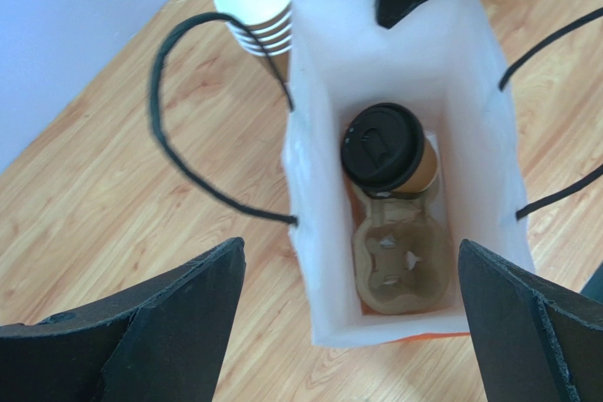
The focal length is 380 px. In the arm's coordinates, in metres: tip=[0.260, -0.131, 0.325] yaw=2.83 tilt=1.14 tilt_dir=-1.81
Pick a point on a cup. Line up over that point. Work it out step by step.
Cup: at (257, 6)
Going straight down, the gripper lands at: (391, 286)
Error right in the image ≈ -0.128 m
Error up in the image ≈ 0.276 m
Image right, in the arm's axes = (cos(yaw), sin(yaw)) = (cos(2.83), sin(2.83)) = (-0.952, 0.307)
Image up, in the arm's axes = (-sin(yaw), cos(yaw)) = (-0.307, -0.952)
Move = error right * image right + error up * image up = -0.128 * (-0.952, 0.307) + 0.276 * (-0.307, -0.952) = (0.037, -0.302) m
New position = tip + move = (0.260, -0.131) + (0.037, -0.302) = (0.297, -0.433) m
Distance to move = sqrt(0.037^2 + (-0.302)^2) = 0.304 m
Lined up before moving (within 0.02 m)? 0.304 >= 0.02, so no
